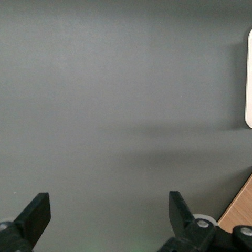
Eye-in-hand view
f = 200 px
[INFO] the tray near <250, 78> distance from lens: 52.5 centimetres
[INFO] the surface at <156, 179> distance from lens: 58.4 centimetres
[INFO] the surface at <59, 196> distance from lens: 59.1 centimetres
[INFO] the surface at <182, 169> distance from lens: 57.9 centimetres
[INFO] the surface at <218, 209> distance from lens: 61.1 centimetres
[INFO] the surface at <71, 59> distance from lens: 50.6 centimetres
